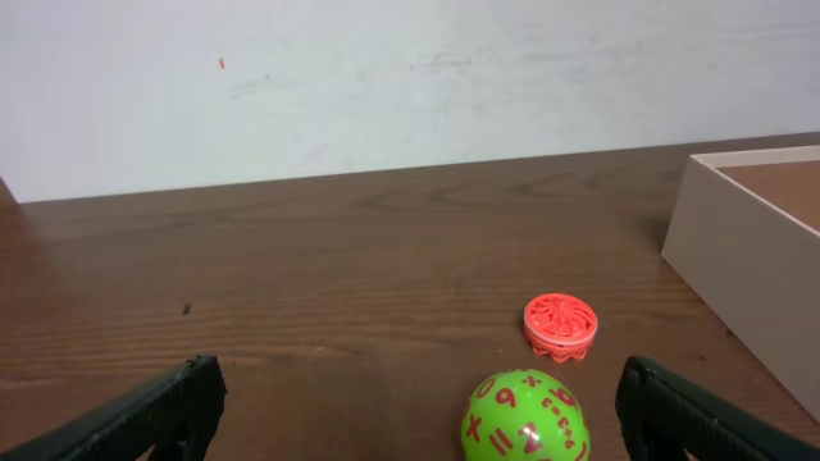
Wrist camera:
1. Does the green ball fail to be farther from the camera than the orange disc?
yes
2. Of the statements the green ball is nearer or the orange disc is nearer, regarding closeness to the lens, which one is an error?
the orange disc is nearer
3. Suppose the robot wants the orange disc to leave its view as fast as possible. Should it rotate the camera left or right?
left
